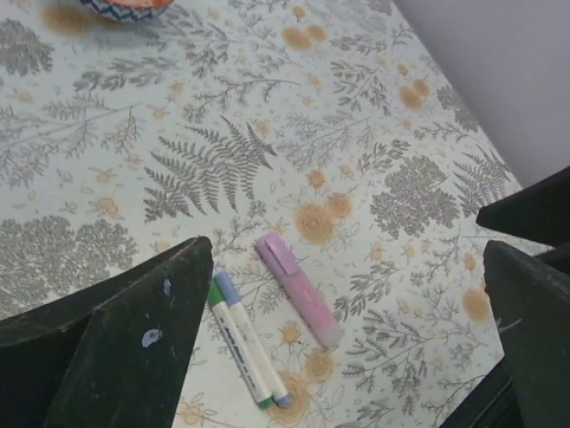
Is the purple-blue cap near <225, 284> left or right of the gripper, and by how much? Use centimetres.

10.7 centimetres left.

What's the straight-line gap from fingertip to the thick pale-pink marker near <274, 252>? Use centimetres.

Approx. 28.6 centimetres.

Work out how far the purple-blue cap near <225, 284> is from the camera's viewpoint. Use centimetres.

Approx. 39.7 centimetres.

